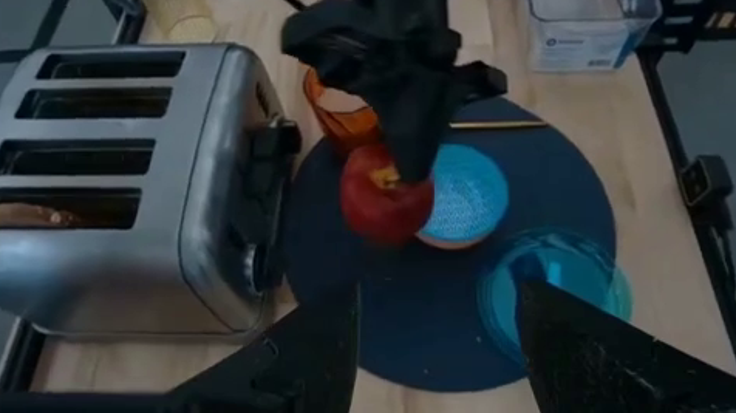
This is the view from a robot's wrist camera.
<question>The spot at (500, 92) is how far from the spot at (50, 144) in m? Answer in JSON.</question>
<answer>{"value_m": 0.384}</answer>
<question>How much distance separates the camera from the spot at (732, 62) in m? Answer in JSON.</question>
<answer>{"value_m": 1.677}</answer>
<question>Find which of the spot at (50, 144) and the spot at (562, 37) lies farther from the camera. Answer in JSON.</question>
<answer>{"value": "spot at (562, 37)"}</answer>
